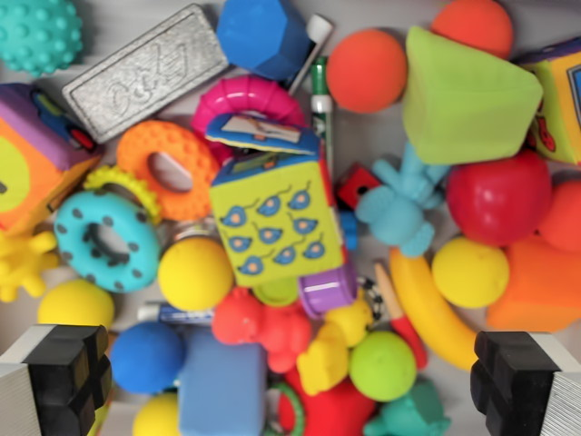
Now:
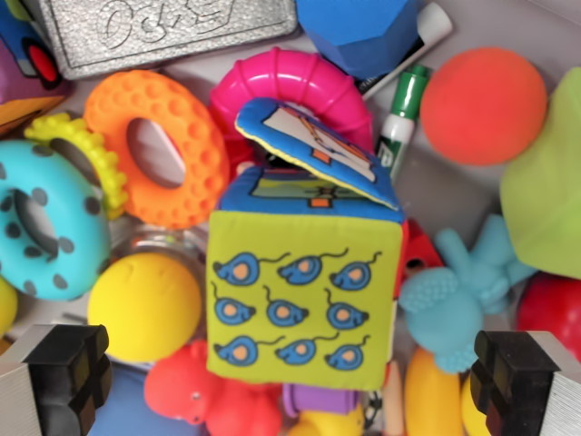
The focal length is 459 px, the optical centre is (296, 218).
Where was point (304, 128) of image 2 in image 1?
[250, 124]
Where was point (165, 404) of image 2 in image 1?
[229, 334]
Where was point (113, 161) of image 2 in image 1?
[144, 185]
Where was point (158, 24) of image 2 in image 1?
[144, 90]
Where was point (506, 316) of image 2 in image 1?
[445, 208]
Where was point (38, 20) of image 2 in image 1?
[69, 112]
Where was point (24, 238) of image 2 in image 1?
[104, 256]
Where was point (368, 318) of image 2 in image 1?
[318, 222]
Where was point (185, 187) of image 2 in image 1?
[194, 187]
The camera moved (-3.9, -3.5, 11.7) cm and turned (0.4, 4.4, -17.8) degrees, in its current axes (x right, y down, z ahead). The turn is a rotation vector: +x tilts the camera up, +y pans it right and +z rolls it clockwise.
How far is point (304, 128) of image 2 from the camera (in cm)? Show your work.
Same point in image 1: (250, 124)
Lens distortion: small
Without the rotation = (250, 124) rotated by (-0.4, -4.4, 17.8) degrees = (246, 111)
Parallax in x = 246 - 304 = -58 px
Pixels from centre = 246 - 296 = -50 px
Depth = (focal length * move right - pixels from centre * move ahead) / parallax = (459 * (-3.9) - (-50) * 11.7) / (-58) = (-1790.1 - (-585)) / (-58) = -1205.1 / (-58) = 20.8 cm
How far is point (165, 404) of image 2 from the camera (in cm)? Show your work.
Same point in image 1: (229, 334)
Lens distortion: small
Without the rotation = (229, 334) rotated by (-0.4, -4.4, 17.8) degrees = (159, 307)
Parallax in y = 307 - 404 = -97 px
Pixels from centre = 307 - 218 = 89 px
Depth = (focal length * move down - pixels from centre * move ahead) / parallax = (459 * (-3.5) - 89 * 11.7) / (-97) = (-1606.5 - 1041.3) / (-97) = -2647.8 / (-97) = 27.3 cm
